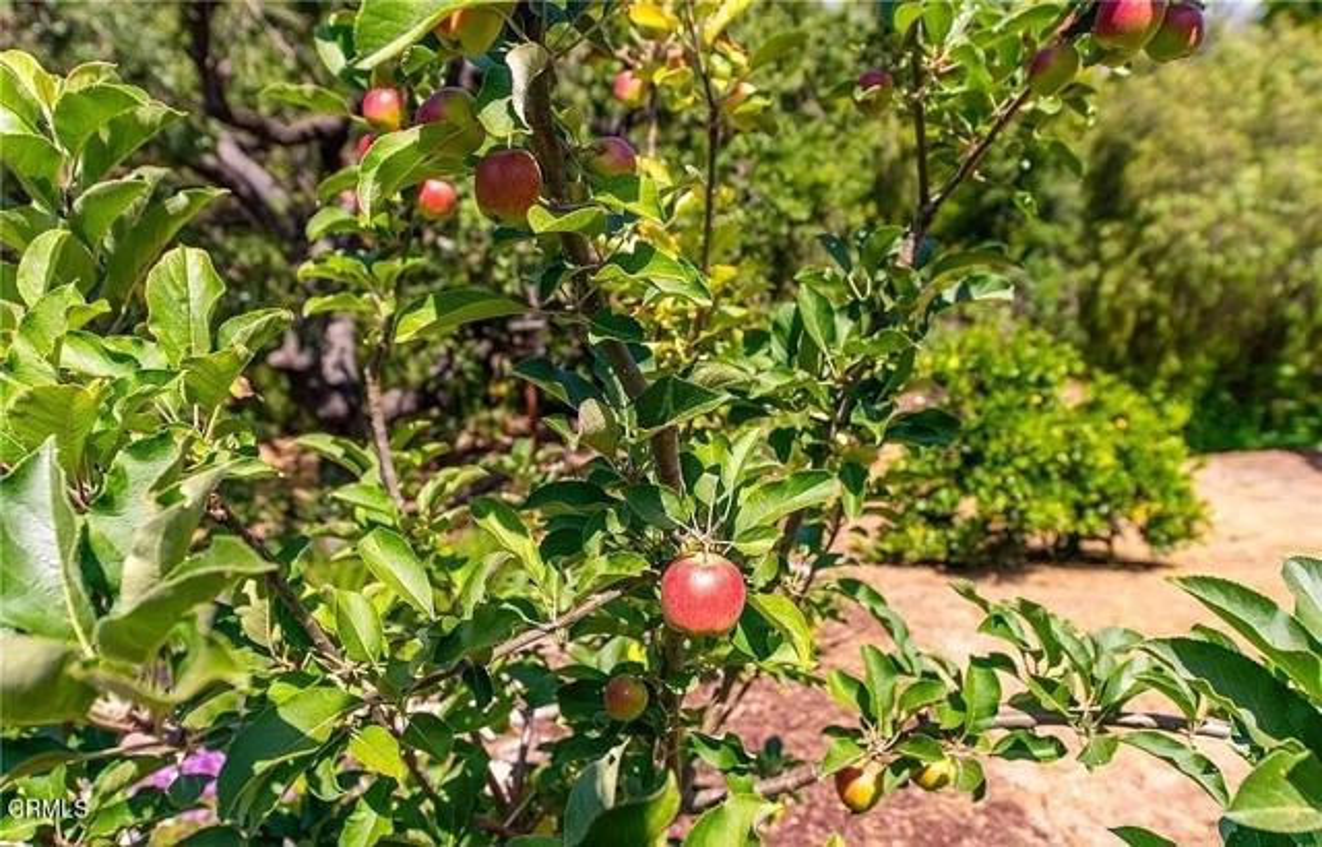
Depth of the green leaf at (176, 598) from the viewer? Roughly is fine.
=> 64 cm
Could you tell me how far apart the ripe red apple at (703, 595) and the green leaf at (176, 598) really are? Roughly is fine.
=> 39 cm
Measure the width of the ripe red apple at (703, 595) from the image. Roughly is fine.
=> 6 cm
